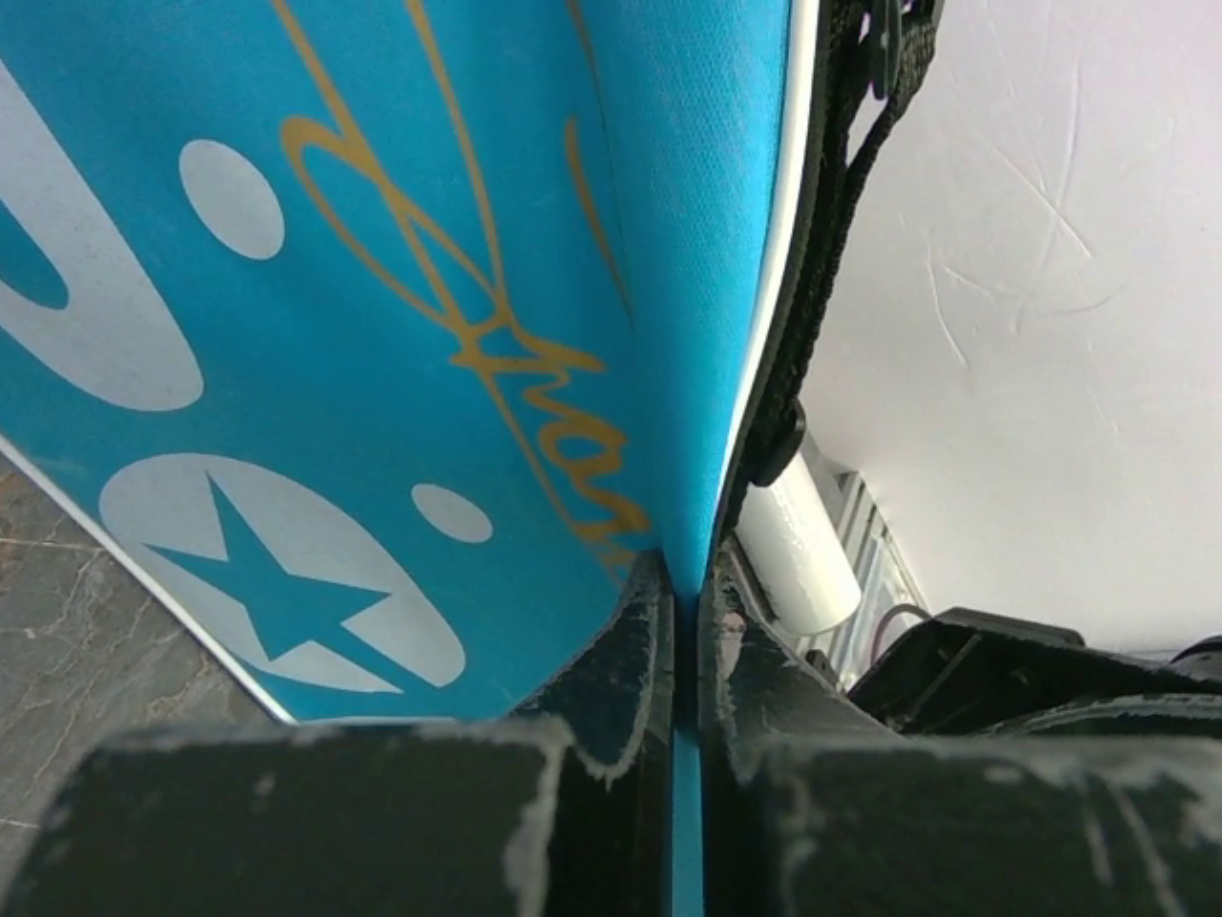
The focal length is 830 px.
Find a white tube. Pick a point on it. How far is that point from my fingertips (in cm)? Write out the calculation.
Where the fingertips would meet: at (689, 565), depth ≈ 14.9 cm
White tube: at (785, 526), depth ≈ 56.7 cm
Ahead = object depth - fingertip depth = 56.7 - 14.9 = 41.8 cm
Right of the fingertips ≈ 6.0 cm
Down from the fingertips ≈ 2.6 cm
Straight-line distance = sqrt(ahead^2 + right^2 + down^2) = sqrt(41.8^2 + 6.0^2 + 2.6^2) = 42.3 cm
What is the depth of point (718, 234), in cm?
10.1
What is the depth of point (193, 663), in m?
0.287
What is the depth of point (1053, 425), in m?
0.698
